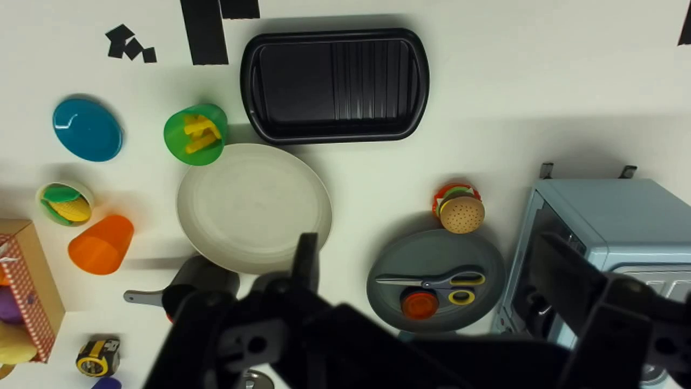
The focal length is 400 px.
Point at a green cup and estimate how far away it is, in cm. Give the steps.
Position in the image: (175, 135)
Opposite edges: (163, 134), (227, 134)
Size in the image = 227 - 163 = 64 px
True size ≈ 8.1 cm
Depth = focal length * true size / size in the image = 400 * 8.1 / 64 = 50.6 cm
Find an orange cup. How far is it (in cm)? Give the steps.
Position in the image: (103, 245)
Opposite edges: (90, 226), (119, 266)
Size in the image = sqrt((119 - 90)^2 + (266 - 226)^2) = 49 px
True size ≈ 7.6 cm
Depth = focal length * true size / size in the image = 400 * 7.6 / 49 = 62.0 cm
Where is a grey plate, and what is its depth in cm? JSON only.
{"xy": [437, 243], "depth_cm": 69.4}
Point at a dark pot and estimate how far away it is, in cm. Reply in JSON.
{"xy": [208, 275], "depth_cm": 66.6}
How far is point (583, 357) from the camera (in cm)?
7.8
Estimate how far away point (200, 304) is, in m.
0.10
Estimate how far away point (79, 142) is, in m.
0.60
